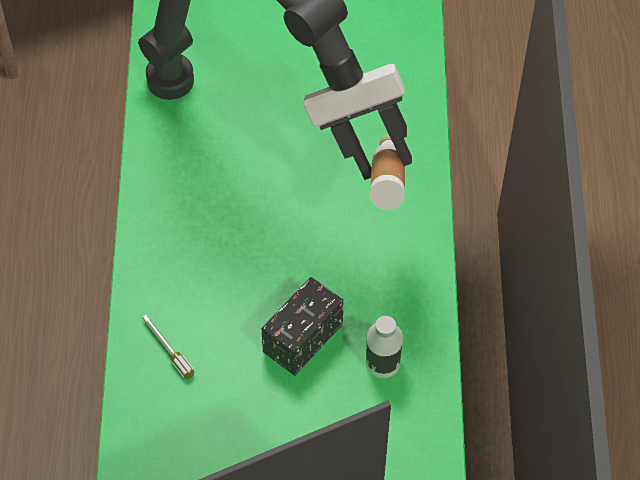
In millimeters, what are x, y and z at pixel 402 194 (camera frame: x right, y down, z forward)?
(119, -66, 2331)

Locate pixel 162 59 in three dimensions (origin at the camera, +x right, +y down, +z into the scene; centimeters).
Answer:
(-25.9, -29.6, 265.5)

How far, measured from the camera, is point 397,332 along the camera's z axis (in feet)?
7.922

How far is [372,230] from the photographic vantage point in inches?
103.37

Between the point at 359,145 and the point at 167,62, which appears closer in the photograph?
the point at 359,145

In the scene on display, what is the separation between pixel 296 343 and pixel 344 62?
436 mm

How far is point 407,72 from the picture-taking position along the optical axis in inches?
109.93

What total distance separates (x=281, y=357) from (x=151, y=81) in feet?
1.868

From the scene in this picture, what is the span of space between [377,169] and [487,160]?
1280 mm

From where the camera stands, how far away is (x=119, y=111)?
3669mm

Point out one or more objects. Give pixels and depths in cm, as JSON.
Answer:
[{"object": "screwdriver", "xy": [175, 356], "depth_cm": 248.5}]

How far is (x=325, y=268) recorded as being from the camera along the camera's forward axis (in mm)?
2588

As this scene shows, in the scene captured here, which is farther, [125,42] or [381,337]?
[125,42]

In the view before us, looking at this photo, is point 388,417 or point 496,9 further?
point 496,9

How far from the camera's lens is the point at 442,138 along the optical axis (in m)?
2.720

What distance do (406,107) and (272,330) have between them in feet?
1.730

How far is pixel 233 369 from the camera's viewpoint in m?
2.495

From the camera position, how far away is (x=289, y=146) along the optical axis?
2711 mm
